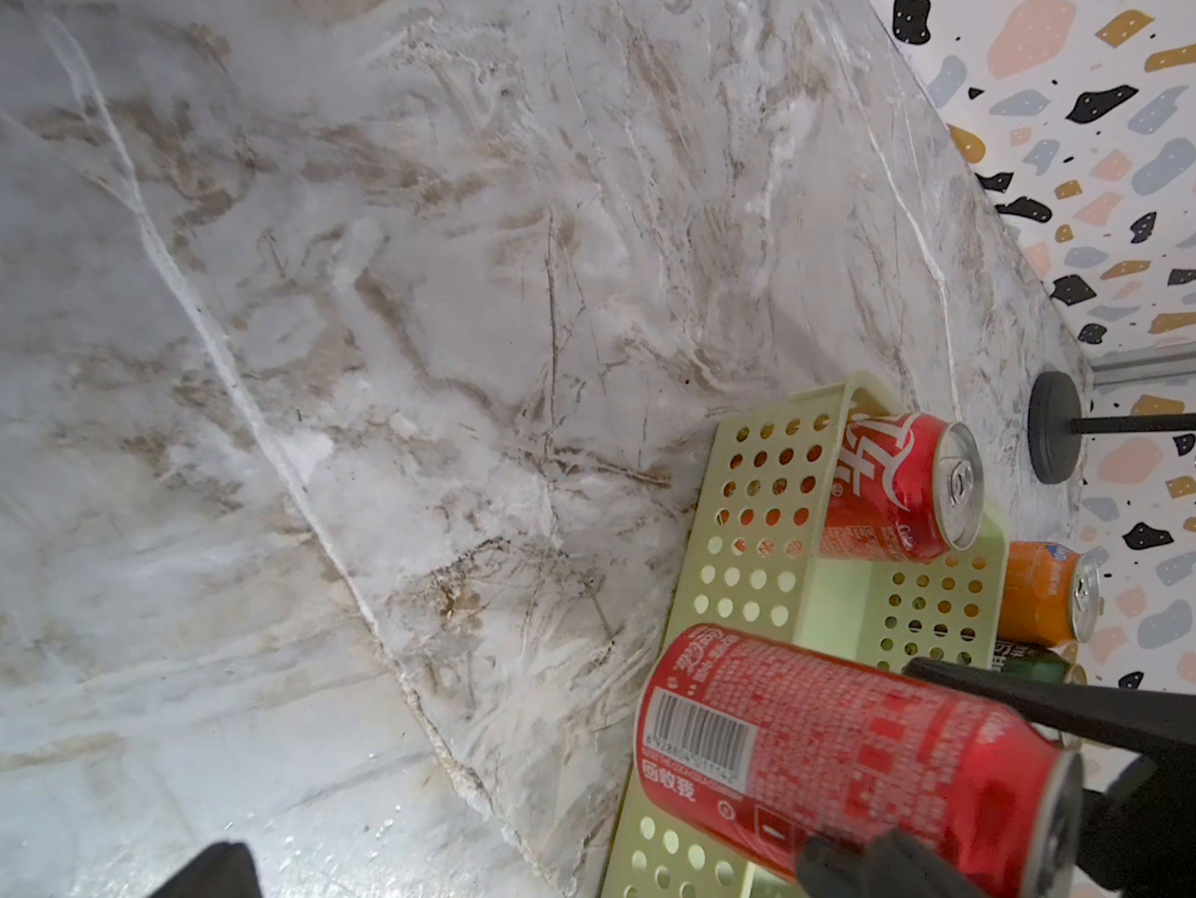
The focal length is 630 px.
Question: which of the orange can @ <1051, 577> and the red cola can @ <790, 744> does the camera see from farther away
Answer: the orange can

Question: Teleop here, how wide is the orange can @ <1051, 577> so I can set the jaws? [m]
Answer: roughly 0.062 m

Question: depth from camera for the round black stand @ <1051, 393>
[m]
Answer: roughly 0.643 m

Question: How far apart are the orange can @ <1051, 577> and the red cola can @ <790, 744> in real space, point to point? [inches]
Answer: roughly 13.0 in

